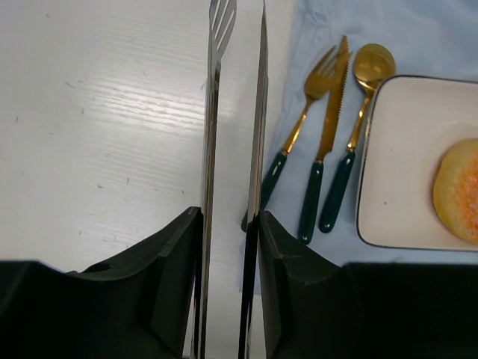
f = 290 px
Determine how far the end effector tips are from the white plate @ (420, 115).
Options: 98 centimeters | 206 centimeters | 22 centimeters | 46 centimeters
22 centimeters
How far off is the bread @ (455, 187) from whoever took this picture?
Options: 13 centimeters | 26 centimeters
26 centimeters
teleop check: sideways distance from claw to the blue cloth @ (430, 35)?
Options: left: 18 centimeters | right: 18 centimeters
right: 18 centimeters
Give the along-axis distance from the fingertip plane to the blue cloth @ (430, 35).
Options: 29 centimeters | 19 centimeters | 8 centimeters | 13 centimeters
19 centimeters
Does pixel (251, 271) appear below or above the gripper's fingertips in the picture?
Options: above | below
below
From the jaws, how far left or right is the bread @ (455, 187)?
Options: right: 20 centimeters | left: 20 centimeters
right: 20 centimeters
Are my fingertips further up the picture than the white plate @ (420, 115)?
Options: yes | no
no
